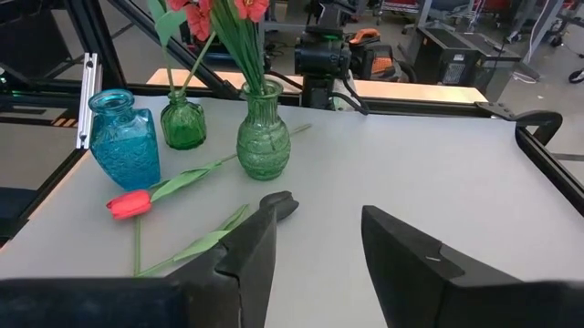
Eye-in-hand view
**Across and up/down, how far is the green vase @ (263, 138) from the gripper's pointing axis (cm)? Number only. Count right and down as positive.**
[-5.0, 4.5]

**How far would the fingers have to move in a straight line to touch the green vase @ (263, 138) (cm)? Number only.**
28.4

